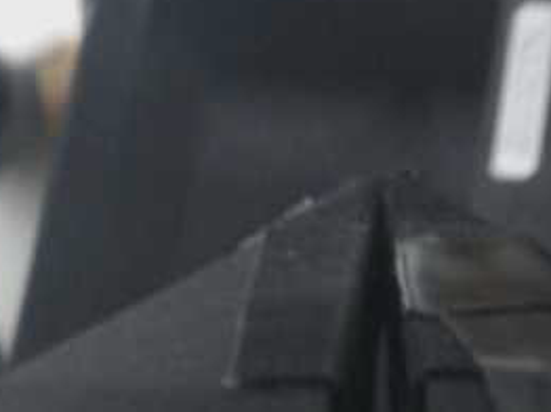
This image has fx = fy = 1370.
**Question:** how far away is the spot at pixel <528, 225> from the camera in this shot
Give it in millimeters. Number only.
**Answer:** 250

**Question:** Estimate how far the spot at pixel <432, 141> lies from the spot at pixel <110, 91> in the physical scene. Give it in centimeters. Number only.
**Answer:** 8.6

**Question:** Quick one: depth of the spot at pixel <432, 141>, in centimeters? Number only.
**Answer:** 31.8

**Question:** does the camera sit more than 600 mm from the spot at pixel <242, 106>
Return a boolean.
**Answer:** False

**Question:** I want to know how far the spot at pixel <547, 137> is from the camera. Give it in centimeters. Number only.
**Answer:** 25.3

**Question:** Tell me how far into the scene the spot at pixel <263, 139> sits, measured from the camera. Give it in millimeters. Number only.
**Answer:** 333

